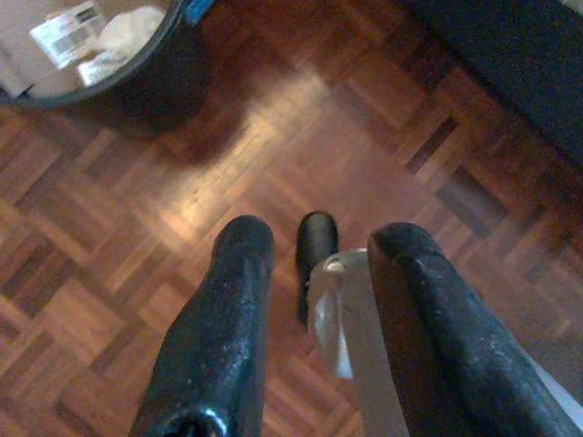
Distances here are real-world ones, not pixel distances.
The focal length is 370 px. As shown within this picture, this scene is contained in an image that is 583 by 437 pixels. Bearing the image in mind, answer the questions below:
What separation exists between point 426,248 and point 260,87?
615 millimetres

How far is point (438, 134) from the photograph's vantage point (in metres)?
0.647

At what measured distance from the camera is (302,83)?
0.642 metres

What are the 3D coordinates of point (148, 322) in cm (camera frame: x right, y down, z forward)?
(-24.8, 18.0, 63.5)

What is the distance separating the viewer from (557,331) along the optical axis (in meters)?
0.657

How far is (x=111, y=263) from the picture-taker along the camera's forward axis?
0.638 meters

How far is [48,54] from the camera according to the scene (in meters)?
0.453

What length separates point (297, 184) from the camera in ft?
2.106

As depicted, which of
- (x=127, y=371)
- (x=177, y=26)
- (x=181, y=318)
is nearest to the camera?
(x=181, y=318)

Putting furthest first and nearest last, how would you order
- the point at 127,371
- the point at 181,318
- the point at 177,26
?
the point at 127,371
the point at 177,26
the point at 181,318

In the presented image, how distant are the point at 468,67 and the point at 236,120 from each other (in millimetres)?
422

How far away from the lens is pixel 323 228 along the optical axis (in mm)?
620

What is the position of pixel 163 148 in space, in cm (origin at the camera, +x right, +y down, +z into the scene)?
(-22.4, -12.2, 64.0)

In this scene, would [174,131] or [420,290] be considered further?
[174,131]

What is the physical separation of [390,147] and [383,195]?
3.30 inches

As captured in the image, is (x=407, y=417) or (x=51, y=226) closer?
(x=407, y=417)

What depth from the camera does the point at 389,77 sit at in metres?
0.645

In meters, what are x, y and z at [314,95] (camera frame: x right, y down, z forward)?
(0.040, -0.216, 0.642)

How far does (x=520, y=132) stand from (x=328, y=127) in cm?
34.4

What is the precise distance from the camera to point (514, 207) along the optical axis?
0.652 meters

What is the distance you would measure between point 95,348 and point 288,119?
0.518 metres

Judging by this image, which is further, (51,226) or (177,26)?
(51,226)

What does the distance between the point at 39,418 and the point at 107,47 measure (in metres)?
0.619
